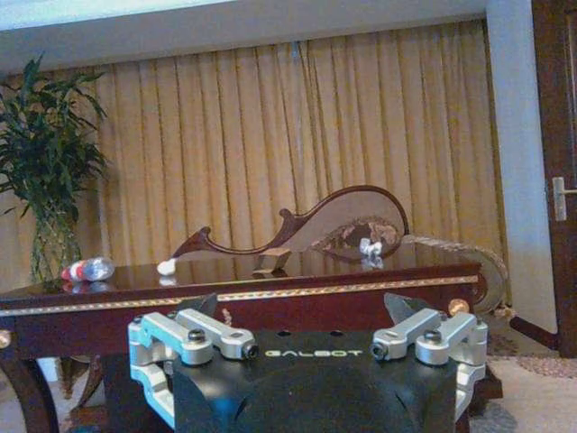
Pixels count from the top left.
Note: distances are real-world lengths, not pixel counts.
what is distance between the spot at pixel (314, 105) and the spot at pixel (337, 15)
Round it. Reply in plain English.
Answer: That's roughly 2 feet.
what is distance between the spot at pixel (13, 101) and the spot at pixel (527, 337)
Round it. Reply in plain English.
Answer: That's roughly 12 feet.
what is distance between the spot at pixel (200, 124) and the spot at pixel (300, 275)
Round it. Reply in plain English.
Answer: That's roughly 8 feet.
